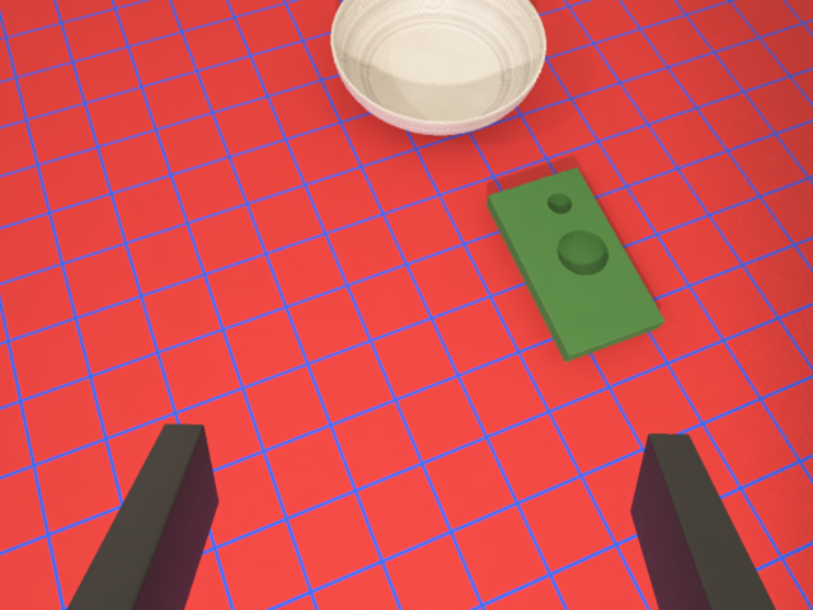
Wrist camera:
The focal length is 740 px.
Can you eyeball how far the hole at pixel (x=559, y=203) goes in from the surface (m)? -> About 0.005 metres
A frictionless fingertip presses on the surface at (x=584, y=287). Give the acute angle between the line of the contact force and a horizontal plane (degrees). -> About 90°
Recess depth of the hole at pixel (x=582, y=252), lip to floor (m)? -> About 0.006 metres
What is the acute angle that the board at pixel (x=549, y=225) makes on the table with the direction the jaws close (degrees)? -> About 68°
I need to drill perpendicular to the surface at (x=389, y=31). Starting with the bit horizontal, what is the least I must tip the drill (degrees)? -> About 54°
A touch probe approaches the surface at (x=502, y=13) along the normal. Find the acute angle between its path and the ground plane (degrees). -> About 34°
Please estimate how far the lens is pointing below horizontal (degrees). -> About 65°
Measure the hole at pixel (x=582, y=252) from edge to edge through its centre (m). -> About 0.024 metres
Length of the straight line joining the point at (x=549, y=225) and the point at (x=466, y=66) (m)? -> About 0.108 metres
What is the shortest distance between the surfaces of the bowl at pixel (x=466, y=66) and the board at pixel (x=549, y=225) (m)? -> About 0.033 metres
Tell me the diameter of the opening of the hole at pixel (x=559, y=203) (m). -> About 0.012 metres
